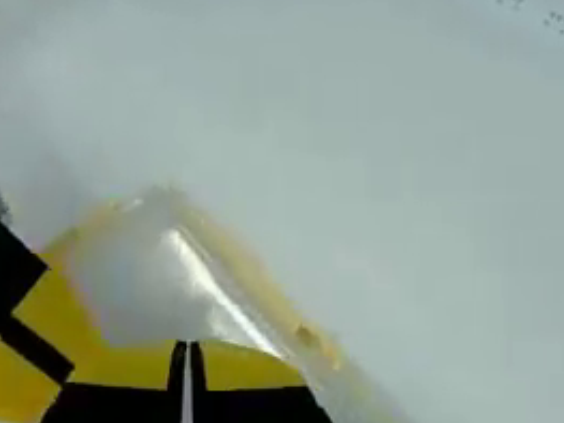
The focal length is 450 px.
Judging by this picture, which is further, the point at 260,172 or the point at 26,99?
the point at 26,99

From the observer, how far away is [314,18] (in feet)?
1.108

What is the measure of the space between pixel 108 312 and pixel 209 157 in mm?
117

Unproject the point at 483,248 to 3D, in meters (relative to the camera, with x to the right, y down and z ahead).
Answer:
(0.107, 0.022, 0.224)

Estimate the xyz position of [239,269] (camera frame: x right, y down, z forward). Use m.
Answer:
(-0.023, 0.032, 0.247)

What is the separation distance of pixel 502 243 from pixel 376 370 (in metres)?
0.091

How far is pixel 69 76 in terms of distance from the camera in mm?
371

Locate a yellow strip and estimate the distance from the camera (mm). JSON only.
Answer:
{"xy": [258, 280], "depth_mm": 242}

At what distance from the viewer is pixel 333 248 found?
0.795 ft

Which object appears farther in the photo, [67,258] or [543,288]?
[67,258]

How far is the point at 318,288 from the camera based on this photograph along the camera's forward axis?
233 mm

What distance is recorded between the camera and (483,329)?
0.204 m

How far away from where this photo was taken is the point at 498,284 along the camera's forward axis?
21.2 centimetres

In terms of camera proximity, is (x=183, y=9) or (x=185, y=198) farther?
(x=183, y=9)

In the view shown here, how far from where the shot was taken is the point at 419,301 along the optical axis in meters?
0.218

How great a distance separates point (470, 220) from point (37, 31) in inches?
18.91

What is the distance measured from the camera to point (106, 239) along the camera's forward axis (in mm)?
273
